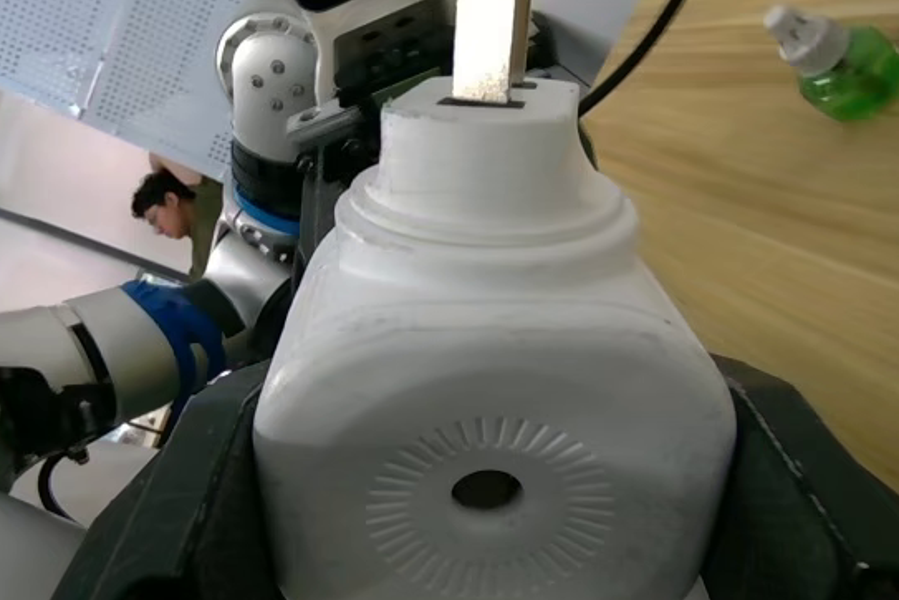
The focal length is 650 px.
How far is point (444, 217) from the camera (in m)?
0.07
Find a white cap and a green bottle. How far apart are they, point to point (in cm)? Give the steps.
White cap: at (813, 43), depth ≈ 33.6 cm
Green bottle: at (855, 72), depth ≈ 33.2 cm
Gap in the image plane ≈ 2.5 cm
Depth gap = 33.6 - 33.2 = 0.4 cm
Distance = √(gap in the image plane² + depth gap²) = √(2.5² + 0.4²) = 2.5 cm
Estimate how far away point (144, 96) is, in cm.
108.6
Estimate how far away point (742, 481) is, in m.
0.07
